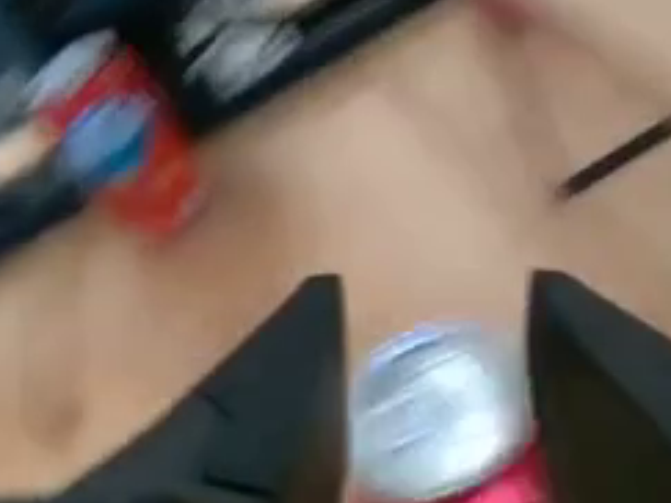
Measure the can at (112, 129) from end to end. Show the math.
Physical size ~ 12.7 cm
Edge pixels: (58, 56), (184, 225)
Size in the image = sqrt((184 - 58)**2 + (225 - 56)**2) = 211 px
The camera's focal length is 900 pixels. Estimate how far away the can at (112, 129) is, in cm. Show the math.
Depth = focal length * physical size / size in the image = 900 * 12.7 / 211 = 54.2 cm
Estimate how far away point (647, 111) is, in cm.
47.3
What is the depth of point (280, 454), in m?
0.064
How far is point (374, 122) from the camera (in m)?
0.575
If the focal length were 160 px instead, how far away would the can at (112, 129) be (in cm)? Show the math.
Depth = focal length * physical size / size in the image = 160 * 12.7 / 211 = 9.6 cm
